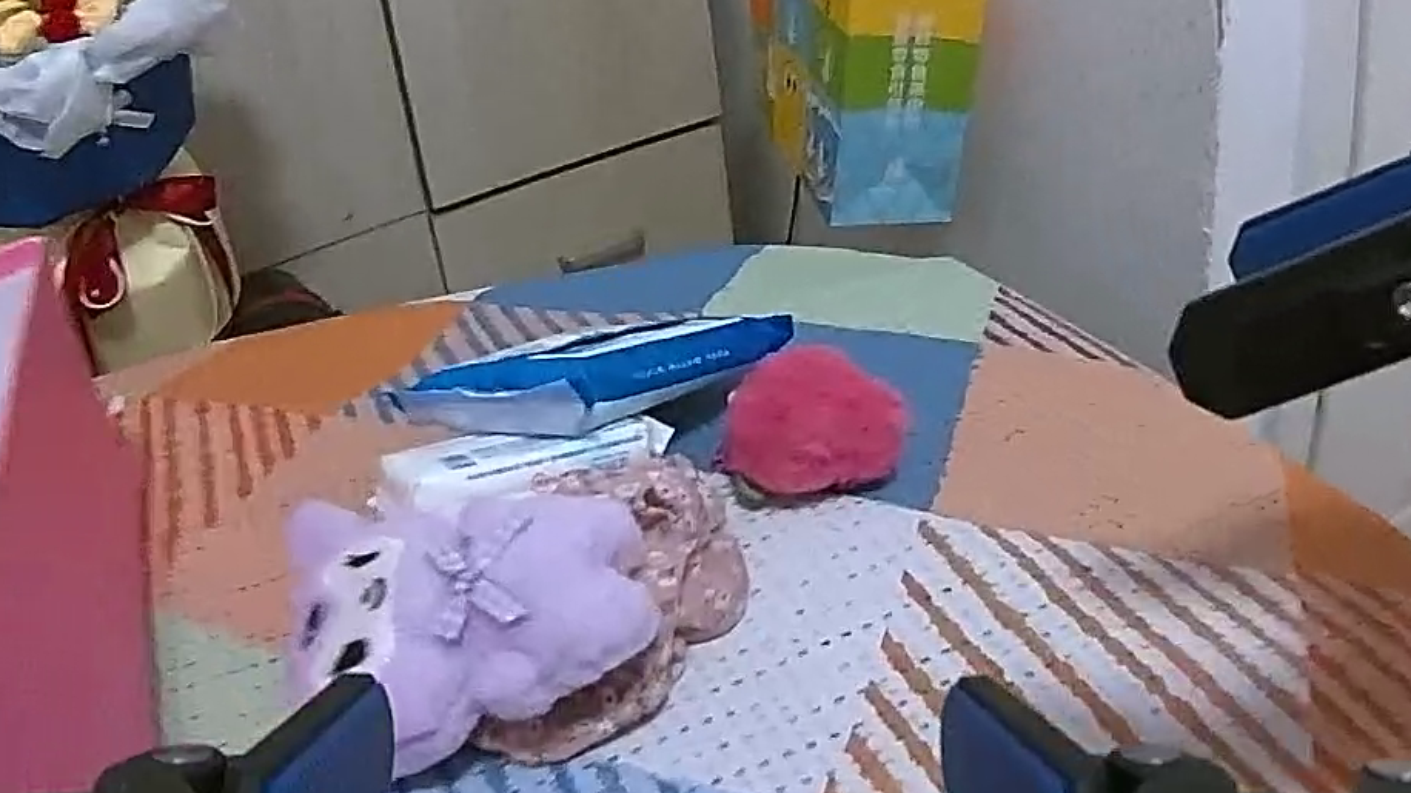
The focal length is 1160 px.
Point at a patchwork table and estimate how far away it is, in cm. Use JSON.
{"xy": [1109, 587], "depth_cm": 31.3}
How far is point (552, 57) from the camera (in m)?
1.093
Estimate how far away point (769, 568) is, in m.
0.339
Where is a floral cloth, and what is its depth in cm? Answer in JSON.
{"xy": [678, 556], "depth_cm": 30.3}
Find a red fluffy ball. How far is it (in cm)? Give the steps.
Pixel: (817, 418)
Endpoints: (724, 409), (903, 449)
Apparent size = √((903 - 724)² + (449 - 409)²) = 183 px
Physical size ≈ 5.8 cm
Depth = focal length · physical size / apparent size = 1160 · 5.8 / 183 = 36.8 cm
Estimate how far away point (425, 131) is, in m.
1.056
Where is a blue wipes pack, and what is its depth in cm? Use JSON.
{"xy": [601, 371], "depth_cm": 34.3}
